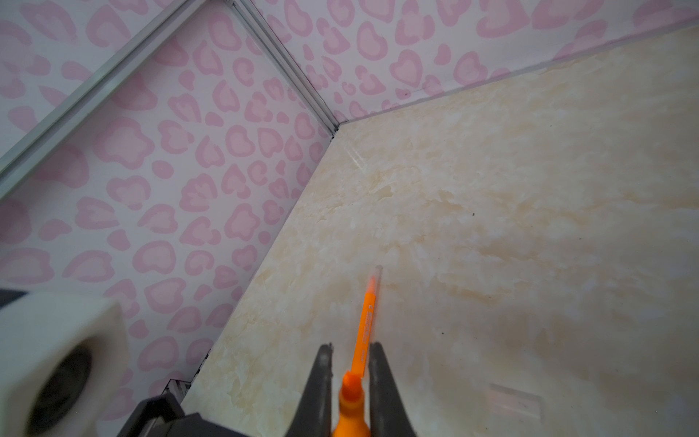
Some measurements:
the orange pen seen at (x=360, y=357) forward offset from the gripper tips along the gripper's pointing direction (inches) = 5
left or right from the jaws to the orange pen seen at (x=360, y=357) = right
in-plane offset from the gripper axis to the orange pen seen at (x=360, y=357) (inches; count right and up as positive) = [1, -7]
